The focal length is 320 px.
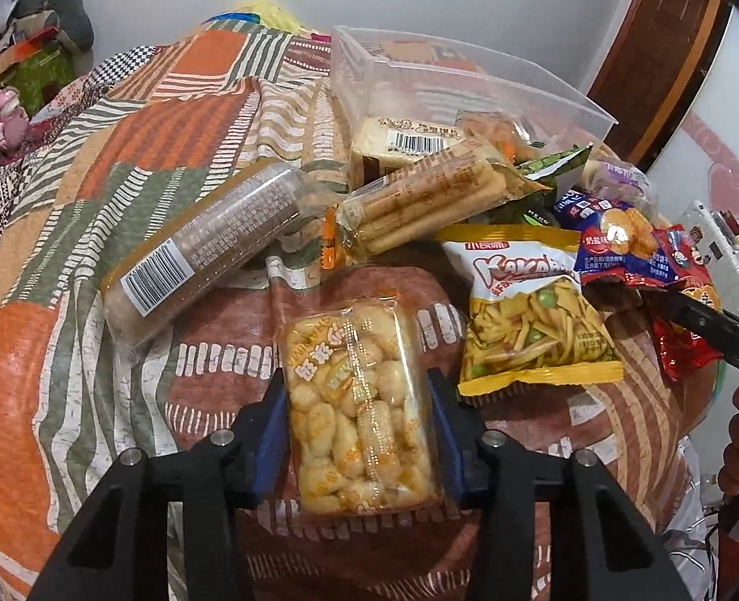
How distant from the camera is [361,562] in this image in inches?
3.56

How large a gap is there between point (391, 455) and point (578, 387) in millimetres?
79

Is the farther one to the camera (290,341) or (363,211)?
(363,211)

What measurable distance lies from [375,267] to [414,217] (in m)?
0.03

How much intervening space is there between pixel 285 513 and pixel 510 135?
8.33 inches

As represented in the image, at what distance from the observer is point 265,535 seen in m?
0.09

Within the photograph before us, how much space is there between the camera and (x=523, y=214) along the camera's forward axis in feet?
0.46

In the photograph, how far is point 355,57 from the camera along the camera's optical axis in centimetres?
17.2

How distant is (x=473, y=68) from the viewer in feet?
0.94

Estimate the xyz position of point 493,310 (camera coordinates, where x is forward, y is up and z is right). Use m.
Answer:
(0.108, -0.004, 0.044)

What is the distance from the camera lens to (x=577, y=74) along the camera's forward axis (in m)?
1.42

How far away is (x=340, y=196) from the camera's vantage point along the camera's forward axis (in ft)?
0.60

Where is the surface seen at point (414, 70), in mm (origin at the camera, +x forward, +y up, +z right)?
(160, 140, 29)

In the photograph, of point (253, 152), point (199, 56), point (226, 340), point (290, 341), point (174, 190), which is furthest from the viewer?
point (199, 56)

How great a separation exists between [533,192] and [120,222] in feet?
0.79

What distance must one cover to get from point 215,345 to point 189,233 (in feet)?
0.17

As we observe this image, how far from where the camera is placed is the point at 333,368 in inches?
3.92

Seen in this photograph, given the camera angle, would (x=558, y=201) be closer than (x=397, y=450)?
No

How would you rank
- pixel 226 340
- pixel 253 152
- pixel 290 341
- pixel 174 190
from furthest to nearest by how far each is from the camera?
pixel 253 152
pixel 174 190
pixel 226 340
pixel 290 341

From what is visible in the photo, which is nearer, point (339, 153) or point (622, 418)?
point (622, 418)

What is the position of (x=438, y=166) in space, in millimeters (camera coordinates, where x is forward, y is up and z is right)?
(129, 58, 30)

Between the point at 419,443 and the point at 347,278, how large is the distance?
0.09m

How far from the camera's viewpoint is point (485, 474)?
6.7cm
